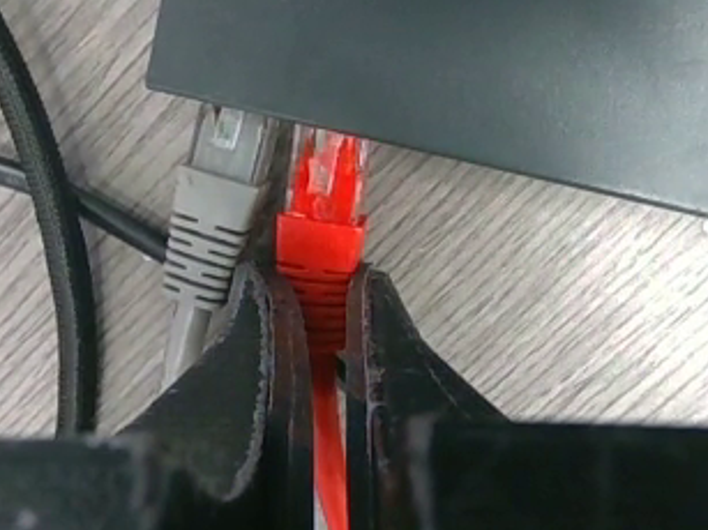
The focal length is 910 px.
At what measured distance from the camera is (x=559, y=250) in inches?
5.88

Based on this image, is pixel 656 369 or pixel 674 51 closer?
pixel 674 51

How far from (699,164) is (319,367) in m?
0.062

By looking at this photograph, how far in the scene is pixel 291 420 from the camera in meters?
0.088

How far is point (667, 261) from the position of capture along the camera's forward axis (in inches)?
5.79

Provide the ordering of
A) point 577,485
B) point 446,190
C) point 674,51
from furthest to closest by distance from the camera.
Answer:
point 446,190, point 674,51, point 577,485

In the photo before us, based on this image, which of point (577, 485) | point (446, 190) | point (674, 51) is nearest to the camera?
point (577, 485)

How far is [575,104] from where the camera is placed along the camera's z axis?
121 millimetres

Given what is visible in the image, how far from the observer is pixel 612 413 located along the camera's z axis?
0.153 meters

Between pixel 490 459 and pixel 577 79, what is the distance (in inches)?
3.71

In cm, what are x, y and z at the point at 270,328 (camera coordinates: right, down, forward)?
(-1.0, 0.8, 11.2)

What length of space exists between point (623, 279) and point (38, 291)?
0.102 m

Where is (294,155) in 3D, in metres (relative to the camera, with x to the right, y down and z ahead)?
(-0.009, -0.017, 0.139)

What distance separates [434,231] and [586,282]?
0.086 feet

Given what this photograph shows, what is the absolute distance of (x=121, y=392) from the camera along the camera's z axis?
0.165m

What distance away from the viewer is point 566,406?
15.4cm

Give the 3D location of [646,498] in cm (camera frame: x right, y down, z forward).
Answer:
(1.1, 0.9, 3.4)

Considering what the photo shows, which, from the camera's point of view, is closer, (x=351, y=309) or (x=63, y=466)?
(x=63, y=466)

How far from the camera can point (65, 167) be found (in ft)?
0.519

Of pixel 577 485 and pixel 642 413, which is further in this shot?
pixel 642 413

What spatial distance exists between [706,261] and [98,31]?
0.109m

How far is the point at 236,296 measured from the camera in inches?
5.48
